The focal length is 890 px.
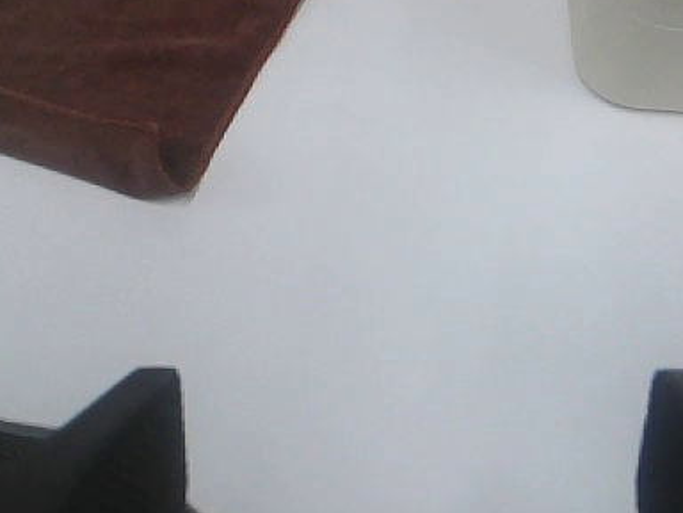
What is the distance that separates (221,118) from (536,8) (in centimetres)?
16.7

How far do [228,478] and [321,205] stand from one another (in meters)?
0.12

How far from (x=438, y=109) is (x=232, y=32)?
10.6 cm

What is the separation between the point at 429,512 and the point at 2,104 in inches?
9.99

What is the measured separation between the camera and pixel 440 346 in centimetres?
35.0

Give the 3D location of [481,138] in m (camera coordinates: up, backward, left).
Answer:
(0.054, -0.398, -0.063)

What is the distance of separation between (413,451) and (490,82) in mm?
179

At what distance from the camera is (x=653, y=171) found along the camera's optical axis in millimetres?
388

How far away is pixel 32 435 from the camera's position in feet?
1.10

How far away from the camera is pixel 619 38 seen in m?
0.35

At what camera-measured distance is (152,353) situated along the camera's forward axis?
35.0cm

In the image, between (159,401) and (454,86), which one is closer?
(159,401)

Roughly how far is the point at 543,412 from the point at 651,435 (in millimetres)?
228

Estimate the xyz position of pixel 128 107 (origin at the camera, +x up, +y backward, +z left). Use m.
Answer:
(0.066, -0.403, 0.094)

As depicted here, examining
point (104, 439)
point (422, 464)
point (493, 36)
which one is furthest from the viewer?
point (493, 36)

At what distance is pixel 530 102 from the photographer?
408 mm

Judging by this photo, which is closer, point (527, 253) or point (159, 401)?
point (159, 401)

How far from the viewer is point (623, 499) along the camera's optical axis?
0.32 meters

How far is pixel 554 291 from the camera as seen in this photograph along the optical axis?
14.24 inches

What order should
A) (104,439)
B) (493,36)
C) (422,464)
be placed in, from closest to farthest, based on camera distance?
1. (104,439)
2. (422,464)
3. (493,36)

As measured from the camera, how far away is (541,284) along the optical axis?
36.3 cm

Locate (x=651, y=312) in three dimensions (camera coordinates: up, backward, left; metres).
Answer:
(-0.023, -0.356, -0.126)

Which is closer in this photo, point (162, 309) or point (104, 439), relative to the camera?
point (104, 439)
